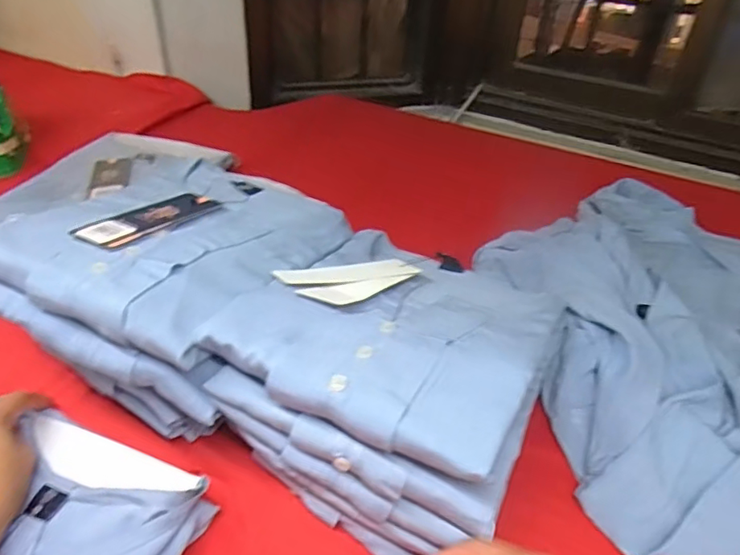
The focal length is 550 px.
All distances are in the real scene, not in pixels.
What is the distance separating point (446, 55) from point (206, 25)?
19.23 inches

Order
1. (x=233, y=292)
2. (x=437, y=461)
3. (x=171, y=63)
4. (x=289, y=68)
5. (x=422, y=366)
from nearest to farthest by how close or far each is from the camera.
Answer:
1. (x=437, y=461)
2. (x=422, y=366)
3. (x=233, y=292)
4. (x=171, y=63)
5. (x=289, y=68)

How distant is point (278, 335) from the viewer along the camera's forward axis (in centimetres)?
36.3

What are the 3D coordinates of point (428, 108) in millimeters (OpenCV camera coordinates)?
(129, -375, 1221)

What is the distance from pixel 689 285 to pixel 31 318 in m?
0.622

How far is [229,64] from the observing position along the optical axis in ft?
3.401

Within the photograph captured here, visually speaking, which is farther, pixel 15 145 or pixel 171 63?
pixel 171 63

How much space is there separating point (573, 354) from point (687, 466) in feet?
0.392

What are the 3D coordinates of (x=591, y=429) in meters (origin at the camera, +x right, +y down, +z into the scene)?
(0.182, 0.125, 0.453)

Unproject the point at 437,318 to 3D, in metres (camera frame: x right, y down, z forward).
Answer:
(0.050, 0.031, 0.409)

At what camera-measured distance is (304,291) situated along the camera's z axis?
0.412 meters

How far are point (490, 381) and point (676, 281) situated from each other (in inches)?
14.38

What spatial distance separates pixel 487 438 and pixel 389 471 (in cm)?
6.5

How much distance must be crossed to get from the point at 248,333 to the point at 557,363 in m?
0.283

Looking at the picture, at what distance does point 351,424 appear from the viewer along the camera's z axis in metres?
0.322

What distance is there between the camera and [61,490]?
405 millimetres

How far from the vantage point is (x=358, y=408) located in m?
0.323

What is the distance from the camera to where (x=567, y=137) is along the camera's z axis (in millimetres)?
1156

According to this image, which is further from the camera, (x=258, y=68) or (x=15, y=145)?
(x=258, y=68)

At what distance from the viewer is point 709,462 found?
0.418m

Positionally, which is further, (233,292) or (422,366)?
(233,292)

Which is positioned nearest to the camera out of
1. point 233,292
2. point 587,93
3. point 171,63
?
point 233,292

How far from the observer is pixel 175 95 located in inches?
38.37
